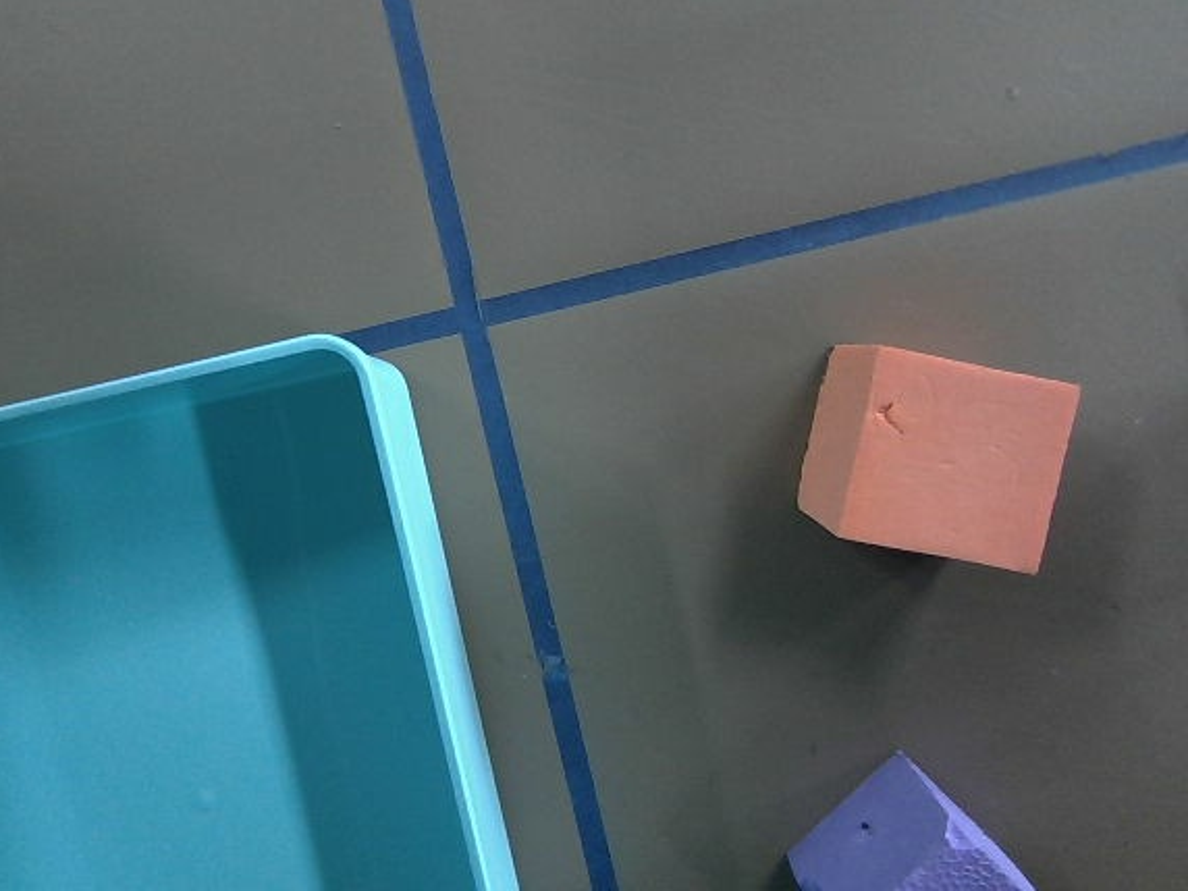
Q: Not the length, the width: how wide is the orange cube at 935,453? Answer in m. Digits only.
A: 0.078
